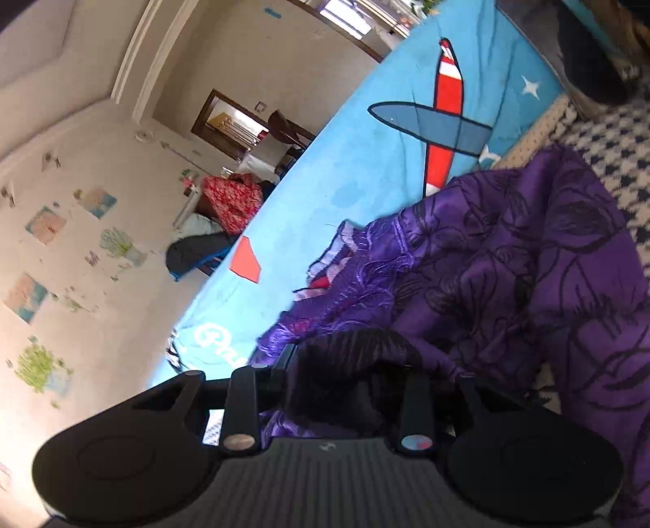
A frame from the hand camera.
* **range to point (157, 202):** 253.0 cm
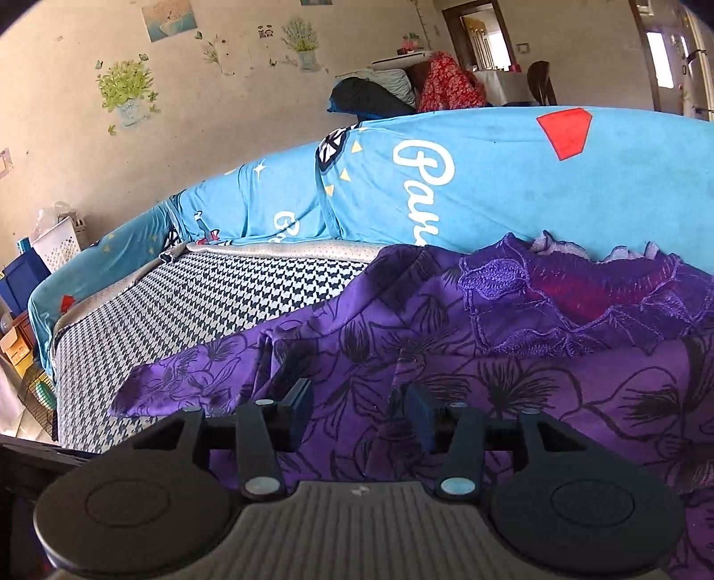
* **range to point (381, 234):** 44.0 cm
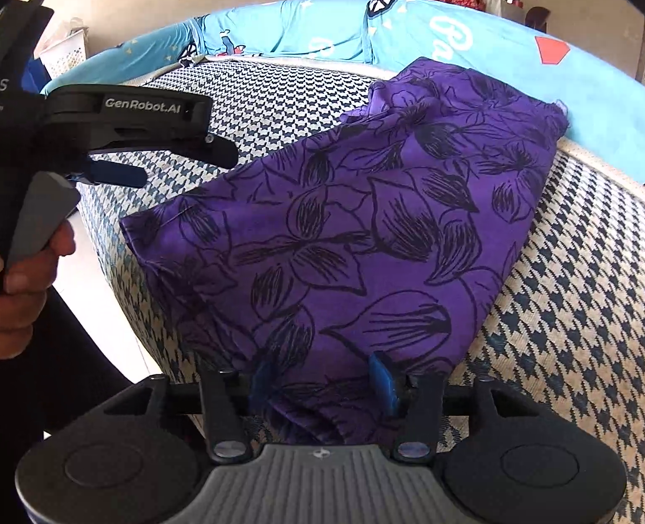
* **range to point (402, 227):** 21.5 cm
